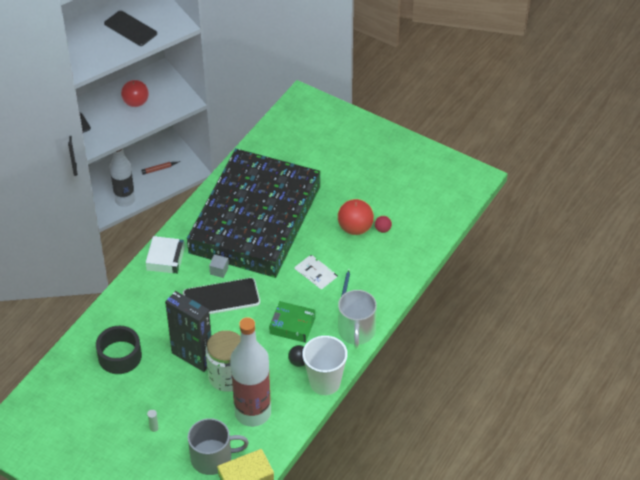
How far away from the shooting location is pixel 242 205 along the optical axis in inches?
141.45

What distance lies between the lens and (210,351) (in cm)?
326.1

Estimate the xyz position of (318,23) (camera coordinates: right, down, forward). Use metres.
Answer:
(-0.004, -0.553, 4.085)

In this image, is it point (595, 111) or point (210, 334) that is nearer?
point (210, 334)

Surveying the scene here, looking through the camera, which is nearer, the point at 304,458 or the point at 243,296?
the point at 243,296

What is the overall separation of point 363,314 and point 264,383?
0.36m

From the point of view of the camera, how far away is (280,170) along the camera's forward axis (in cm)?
366.1

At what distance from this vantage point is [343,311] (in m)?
3.43

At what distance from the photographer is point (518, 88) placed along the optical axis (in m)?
4.91

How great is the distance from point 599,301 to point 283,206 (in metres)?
1.18

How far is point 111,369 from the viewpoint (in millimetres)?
3355

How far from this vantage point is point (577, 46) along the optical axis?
16.494ft

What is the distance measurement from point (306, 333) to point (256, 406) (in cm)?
24.1

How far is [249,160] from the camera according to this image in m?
3.68

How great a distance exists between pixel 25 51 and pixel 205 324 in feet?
2.85

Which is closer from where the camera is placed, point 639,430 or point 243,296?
point 243,296

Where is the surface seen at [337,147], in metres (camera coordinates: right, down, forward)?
(0.041, -0.219, 3.784)
